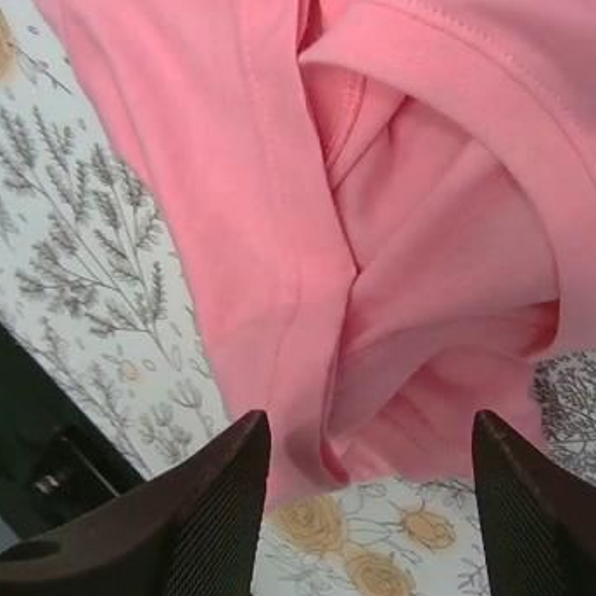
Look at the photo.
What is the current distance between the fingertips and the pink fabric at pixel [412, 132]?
84 mm
